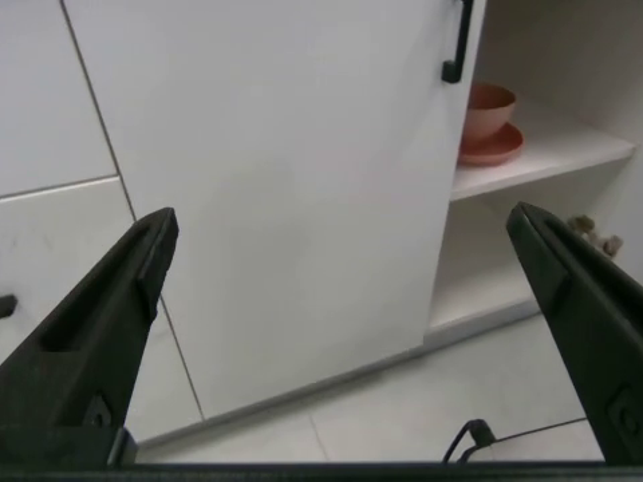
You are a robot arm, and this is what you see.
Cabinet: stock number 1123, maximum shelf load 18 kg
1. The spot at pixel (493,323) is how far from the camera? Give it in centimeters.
The depth is 89.7 cm.
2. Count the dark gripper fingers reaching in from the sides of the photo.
Two
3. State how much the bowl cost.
Can't tell from the photo
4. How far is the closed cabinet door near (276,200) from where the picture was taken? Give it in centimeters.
Its depth is about 47.5 cm.
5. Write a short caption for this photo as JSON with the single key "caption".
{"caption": "A white cabinet with an open shelf holding reddish dishware, seen from between gripper fingers"}
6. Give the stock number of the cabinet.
1123
